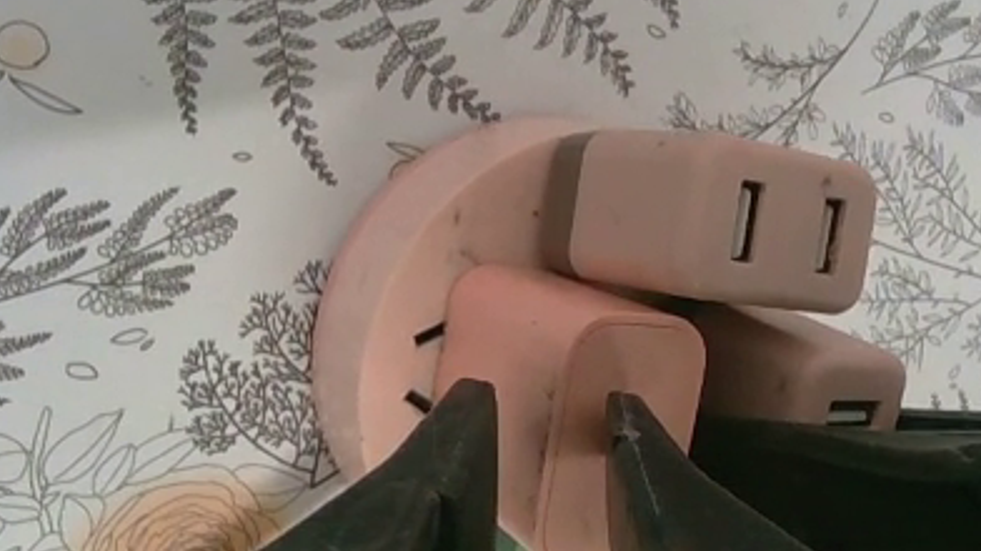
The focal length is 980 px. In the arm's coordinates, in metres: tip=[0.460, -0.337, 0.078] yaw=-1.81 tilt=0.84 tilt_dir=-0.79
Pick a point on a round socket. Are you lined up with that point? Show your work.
Round socket: at (401, 251)
Spot straight below the gripper: (528, 396)
Offset right in the picture ≈ -0.005 m
Offset up in the picture ≈ 0.018 m
Picture right, in the arm's axes = (cos(yaw), sin(yaw)) = (cos(-1.81), sin(-1.81)) = (-0.237, -0.972)
Picture up, in the arm's axes = (-sin(yaw), cos(yaw)) = (0.972, -0.237)
Move = offset right × picture right + offset up × picture up = -0.005 × (-0.237, -0.972) + 0.018 × (0.972, -0.237) = (0.019, 0.001) m
New position = tip + move = (0.460, -0.337) + (0.019, 0.001) = (0.479, -0.336) m
Distance to move = √(0.019² + 0.001²) = 0.019 m
Lined up (within 0.02 m)? 0.019 < 0.02, so yes
